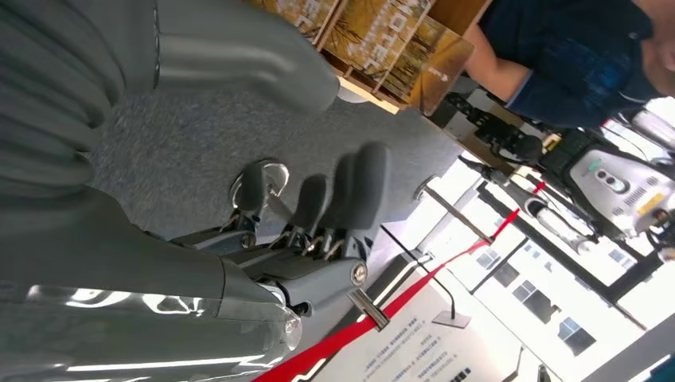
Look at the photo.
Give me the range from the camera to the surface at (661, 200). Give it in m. 1.41 m
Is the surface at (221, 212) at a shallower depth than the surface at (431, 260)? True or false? true
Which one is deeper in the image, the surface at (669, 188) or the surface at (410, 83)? the surface at (669, 188)
